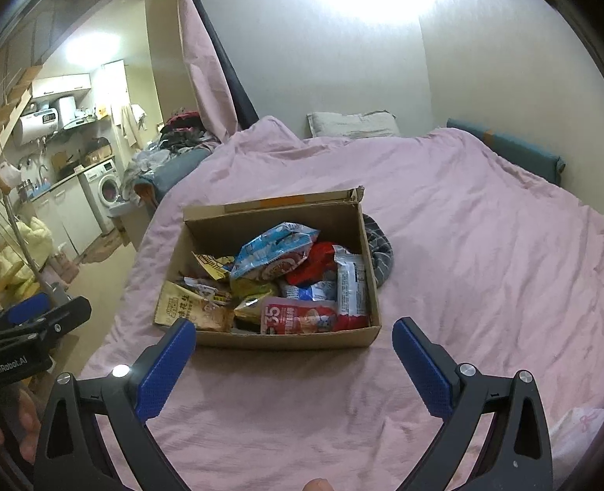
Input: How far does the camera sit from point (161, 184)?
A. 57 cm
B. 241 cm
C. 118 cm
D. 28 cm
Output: A
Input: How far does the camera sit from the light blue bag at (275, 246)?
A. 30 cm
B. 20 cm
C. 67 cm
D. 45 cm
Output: A
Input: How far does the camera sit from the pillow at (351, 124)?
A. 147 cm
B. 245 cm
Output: A
